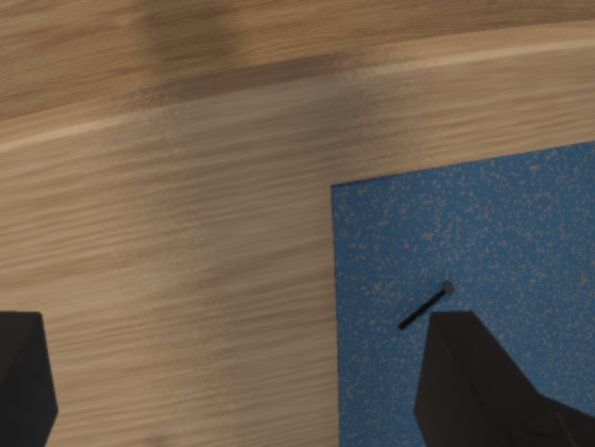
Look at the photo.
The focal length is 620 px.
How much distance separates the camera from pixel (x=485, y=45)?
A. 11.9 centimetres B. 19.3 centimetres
B.

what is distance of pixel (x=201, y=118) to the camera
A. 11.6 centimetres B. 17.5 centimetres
B.

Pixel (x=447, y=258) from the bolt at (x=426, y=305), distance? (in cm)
1.9 centimetres

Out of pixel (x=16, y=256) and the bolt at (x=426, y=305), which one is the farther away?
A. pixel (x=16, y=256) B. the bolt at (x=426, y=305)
B.

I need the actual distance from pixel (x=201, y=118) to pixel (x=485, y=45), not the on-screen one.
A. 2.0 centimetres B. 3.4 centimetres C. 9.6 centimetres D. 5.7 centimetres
C.

